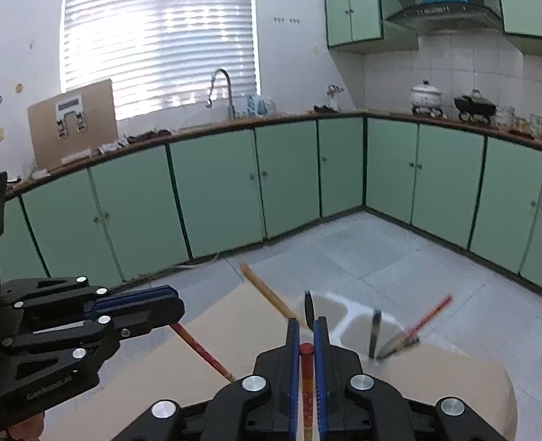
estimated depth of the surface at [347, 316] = 0.35m
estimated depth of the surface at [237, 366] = 0.44m
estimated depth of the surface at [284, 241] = 1.94m
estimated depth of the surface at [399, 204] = 1.93m
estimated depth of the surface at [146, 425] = 0.06m
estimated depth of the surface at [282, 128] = 1.70m
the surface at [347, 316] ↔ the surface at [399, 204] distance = 1.79m
